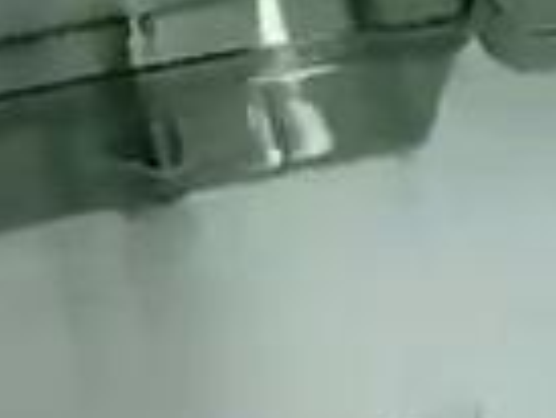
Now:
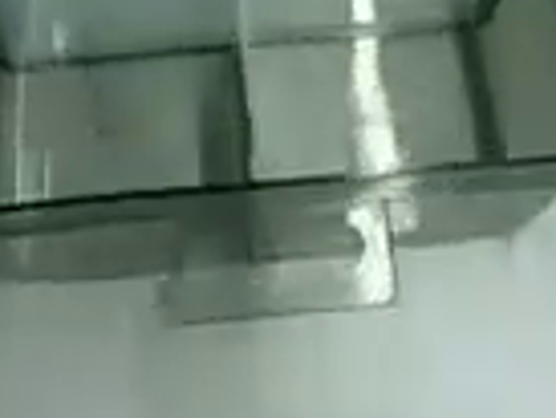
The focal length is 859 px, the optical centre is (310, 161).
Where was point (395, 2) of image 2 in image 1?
out of view
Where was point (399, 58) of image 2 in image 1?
[289, 7]
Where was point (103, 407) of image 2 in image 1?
[32, 349]
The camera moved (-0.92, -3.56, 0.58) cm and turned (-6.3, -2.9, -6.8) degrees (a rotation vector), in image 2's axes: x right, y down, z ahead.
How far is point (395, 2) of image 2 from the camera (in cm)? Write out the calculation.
In image 1: out of view, so can't triangulate
Estimated depth ≈ 18.1 cm
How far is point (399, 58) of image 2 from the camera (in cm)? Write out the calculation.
In image 1: (289, 7)
Lens distortion: small
Corrected for the turn = (289, 7) rotated by (6.3, 2.9, 6.8) degrees = (357, -92)
Parallax in y = -92 - 58 = -150 px
Pixels from centre = -92 - 161 = -253 px
Depth = (focal length * move down - pixels from centre * move ahead) / parallax = (859 * (-3.56) - (-253) * 0.58) / (-150) = (-3058.04 - (-146.74)) / (-150) = -2911.3 / (-150) = 19.4 cm
